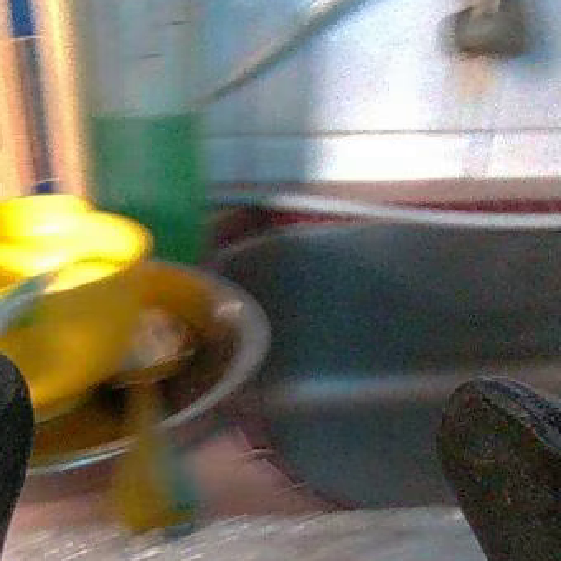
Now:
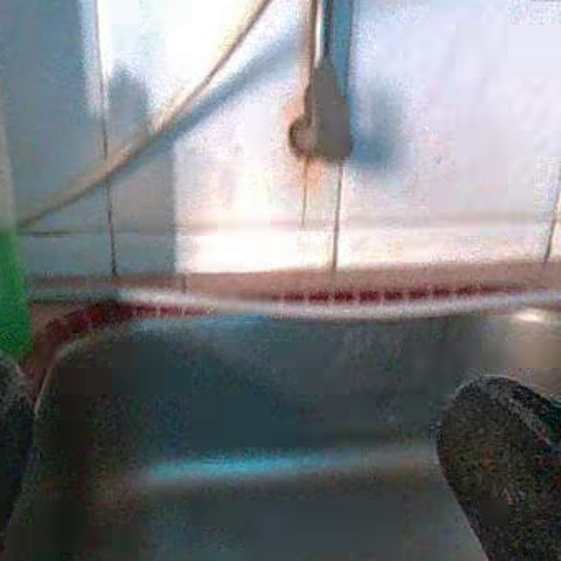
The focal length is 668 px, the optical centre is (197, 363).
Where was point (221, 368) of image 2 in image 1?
[371, 281]
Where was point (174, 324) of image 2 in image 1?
[327, 232]
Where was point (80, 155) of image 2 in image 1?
[222, 47]
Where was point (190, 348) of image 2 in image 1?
[341, 259]
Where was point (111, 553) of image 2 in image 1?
hidden
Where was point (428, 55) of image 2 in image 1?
out of view
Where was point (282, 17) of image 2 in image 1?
out of view
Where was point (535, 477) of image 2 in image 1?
on the gripper
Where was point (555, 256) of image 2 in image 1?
out of view
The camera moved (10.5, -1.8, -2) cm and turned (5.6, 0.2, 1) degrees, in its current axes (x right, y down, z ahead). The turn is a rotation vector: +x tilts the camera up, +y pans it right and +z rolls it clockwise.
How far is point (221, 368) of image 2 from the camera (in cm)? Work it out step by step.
Match in image 1: (371, 281)
Lens distortion: small
Without the rotation = (371, 281) rotated by (-5.6, -0.2, -1) degrees = (366, 344)
Shift in x = 366 - 221 = 145 px
Pixels from centre = 366 - 197 = 169 px
Depth = (focal length * move right - pixels from centre * move ahead) / shift = (668 * 10.5 - 169 * (-2)) / 145 = (7014 - (-338)) / 145 = 7352 / 145 = 50.7 cm
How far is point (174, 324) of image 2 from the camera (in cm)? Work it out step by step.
Match in image 1: (327, 232)
Lens distortion: small
Without the rotation = (327, 232) rotated by (-5.6, -0.2, -1) degrees = (321, 297)
Shift in x = 321 - 174 = 147 px
Pixels from centre = 321 - 197 = 124 px
Depth = (focal length * move right - pixels from centre * move ahead) / shift = (668 * 10.5 - 124 * (-2)) / 147 = (7014 - (-248)) / 147 = 7262 / 147 = 49.4 cm
